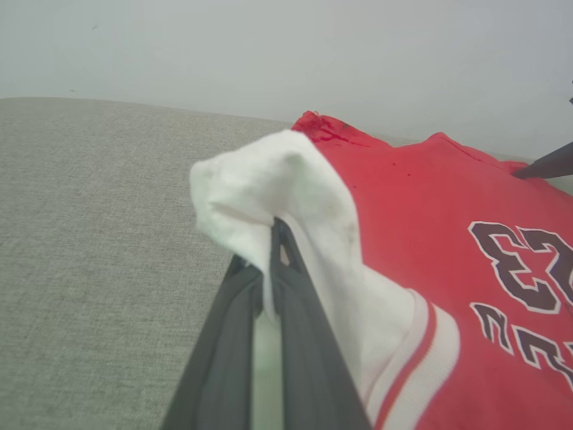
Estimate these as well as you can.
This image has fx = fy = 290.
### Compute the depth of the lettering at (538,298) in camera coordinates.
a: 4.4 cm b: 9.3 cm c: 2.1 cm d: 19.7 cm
d

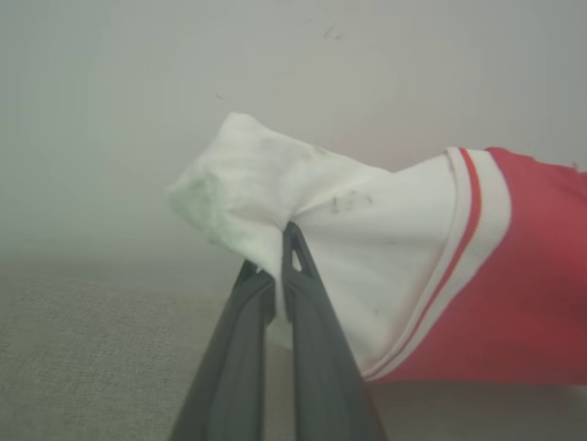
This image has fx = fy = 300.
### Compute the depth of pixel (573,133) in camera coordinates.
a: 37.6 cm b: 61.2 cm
a

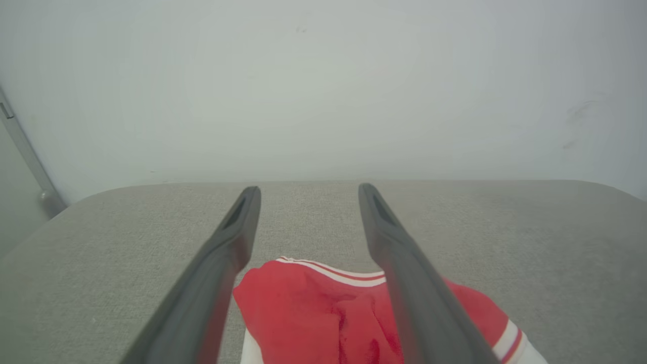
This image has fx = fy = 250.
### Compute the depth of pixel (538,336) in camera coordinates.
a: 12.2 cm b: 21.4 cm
b

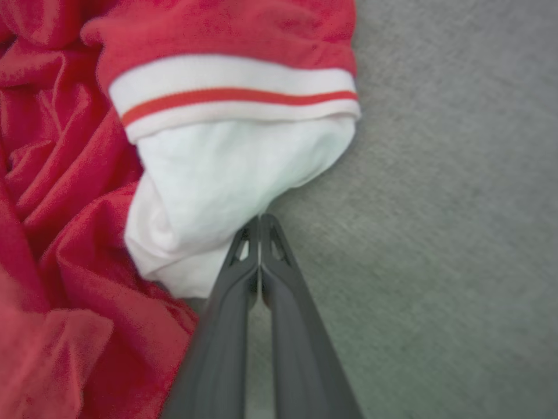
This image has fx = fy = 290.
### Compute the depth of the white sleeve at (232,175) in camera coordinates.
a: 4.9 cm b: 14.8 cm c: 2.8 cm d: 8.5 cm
d

